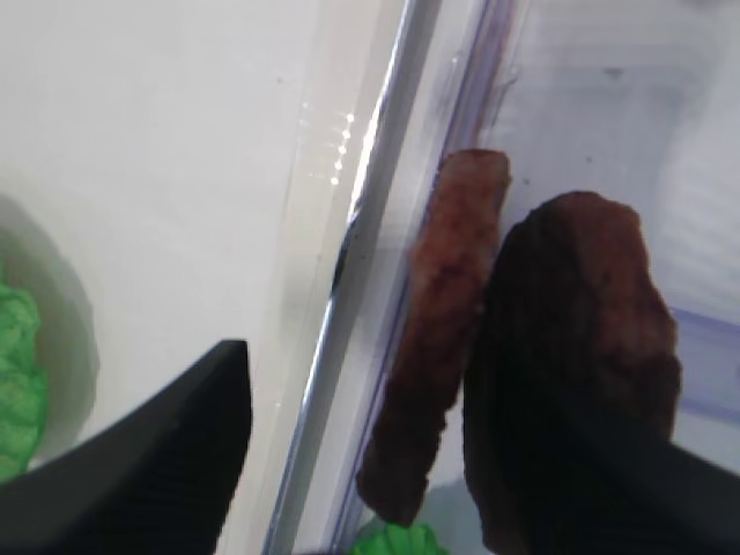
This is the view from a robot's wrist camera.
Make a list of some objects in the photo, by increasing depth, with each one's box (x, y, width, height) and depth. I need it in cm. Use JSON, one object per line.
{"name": "brown sausage-shaped object", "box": [357, 150, 153, 376], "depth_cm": 10.4}
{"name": "brown sausage-shaped object", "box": [464, 192, 217, 363], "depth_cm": 11.3}
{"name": "clear plastic container", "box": [295, 0, 445, 554], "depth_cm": 17.8}
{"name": "green toy broccoli", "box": [0, 268, 47, 214], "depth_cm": 18.8}

